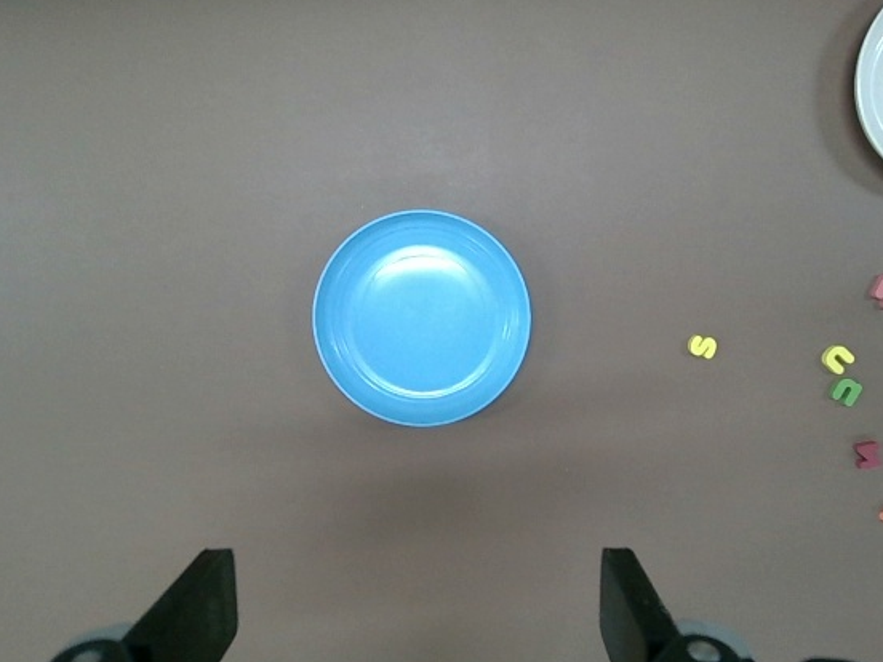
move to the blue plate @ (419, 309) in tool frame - 27 mm left, 43 mm up, 424 mm forward
